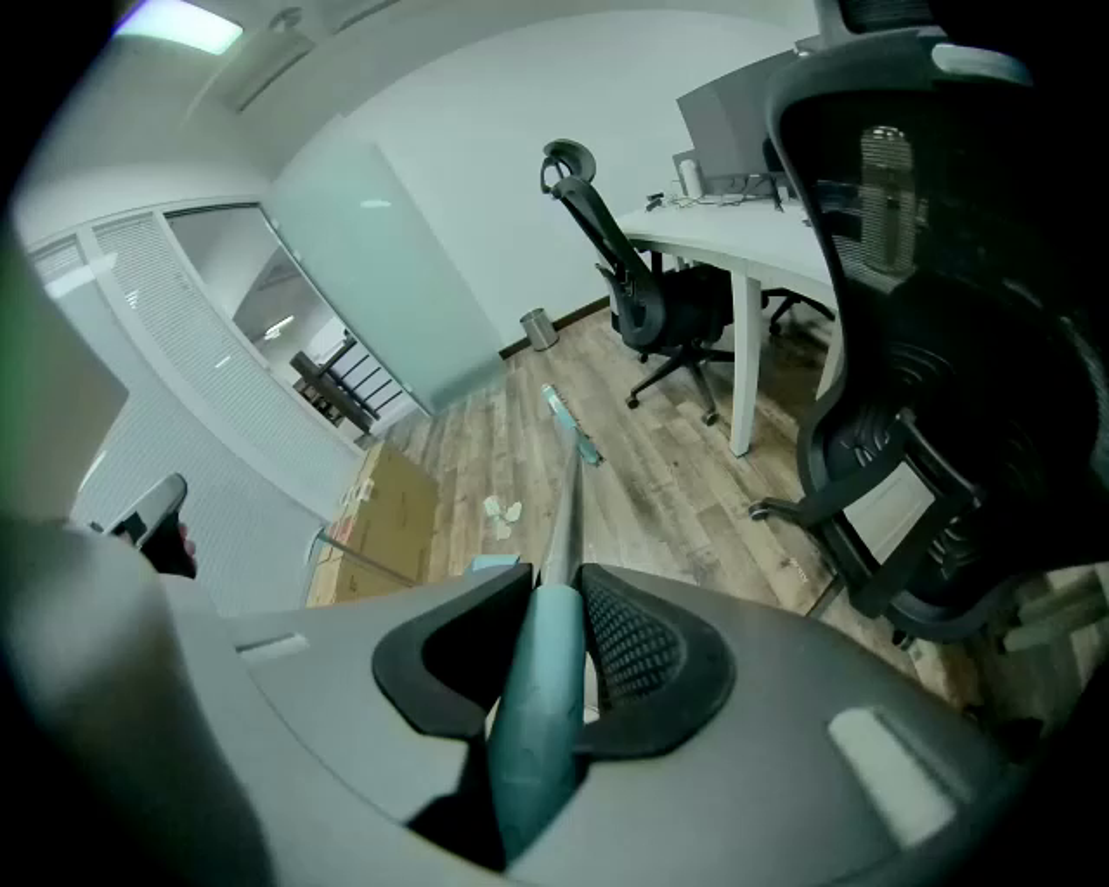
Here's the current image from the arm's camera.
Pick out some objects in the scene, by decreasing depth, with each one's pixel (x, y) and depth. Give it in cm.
metal trash can: [536, 324]; 204.7 cm
cardboard box: [387, 517]; 107.1 cm
black mesh office chair: [678, 316]; 79.5 cm
white desk: [761, 246]; 38.0 cm

